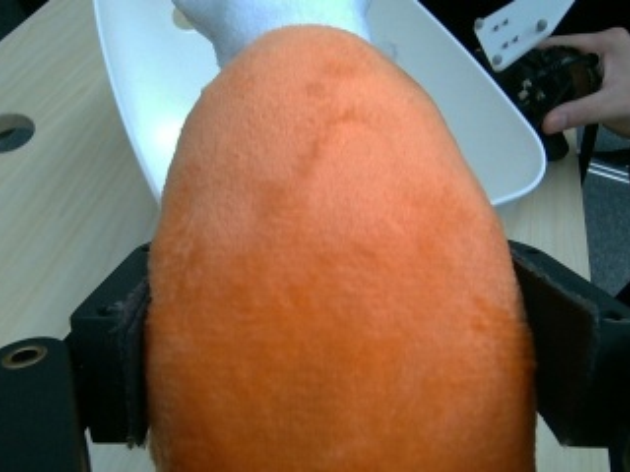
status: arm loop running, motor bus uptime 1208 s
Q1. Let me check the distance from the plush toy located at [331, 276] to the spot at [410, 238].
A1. Close to 1.4 cm.

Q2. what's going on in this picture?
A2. a gripper is holding a fuzzy orange plush object above a white container on a light wood table, with someone's hand at the right edge.

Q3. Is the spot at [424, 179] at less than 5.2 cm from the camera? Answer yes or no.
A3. no

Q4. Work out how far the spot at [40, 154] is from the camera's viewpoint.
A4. 35.3 cm or so.

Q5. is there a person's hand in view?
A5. yes, at the right edge

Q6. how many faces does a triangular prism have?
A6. five

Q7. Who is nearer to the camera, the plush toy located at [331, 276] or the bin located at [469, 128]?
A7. The plush toy is nearer.

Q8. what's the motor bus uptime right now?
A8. 1208 s

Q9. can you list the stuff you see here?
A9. orange plush object, black gripper jaws, white container, white fabric item, wooden table, a hand holding a black device

